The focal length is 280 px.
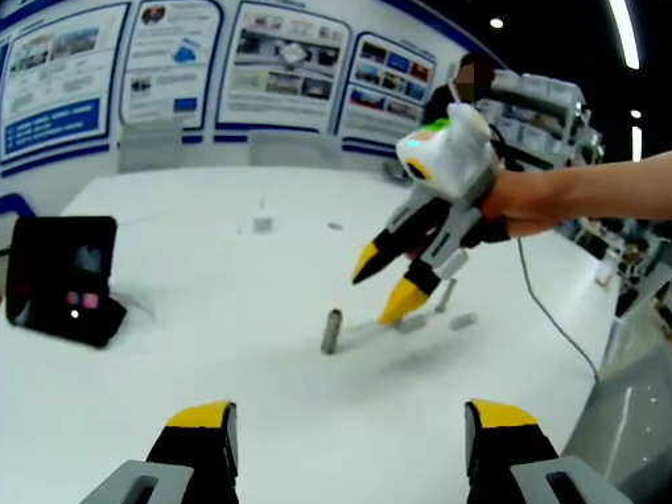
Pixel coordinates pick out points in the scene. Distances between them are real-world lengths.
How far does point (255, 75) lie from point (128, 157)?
106.1 centimetres

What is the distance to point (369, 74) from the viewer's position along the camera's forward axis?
210.6cm

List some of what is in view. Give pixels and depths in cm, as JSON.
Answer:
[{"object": "pin", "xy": [330, 333], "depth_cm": 28.4}]

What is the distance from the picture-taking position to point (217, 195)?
26.72 inches

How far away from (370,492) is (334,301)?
0.26 metres

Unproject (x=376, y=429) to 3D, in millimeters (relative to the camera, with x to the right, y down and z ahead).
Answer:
(37, 164, 220)

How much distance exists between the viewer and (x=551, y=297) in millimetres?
535

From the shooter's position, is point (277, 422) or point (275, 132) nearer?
point (277, 422)

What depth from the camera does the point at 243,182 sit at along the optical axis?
0.81 metres

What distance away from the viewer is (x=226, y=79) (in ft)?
5.38

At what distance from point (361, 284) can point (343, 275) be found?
33mm

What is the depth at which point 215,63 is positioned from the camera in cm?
153.3

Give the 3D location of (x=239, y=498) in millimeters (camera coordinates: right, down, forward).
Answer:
(-76, 182, 140)

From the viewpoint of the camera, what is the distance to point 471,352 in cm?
33.2

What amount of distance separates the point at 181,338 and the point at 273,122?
2082 mm

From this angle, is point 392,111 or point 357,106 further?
point 392,111

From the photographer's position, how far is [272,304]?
35.6 cm

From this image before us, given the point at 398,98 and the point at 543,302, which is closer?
the point at 543,302
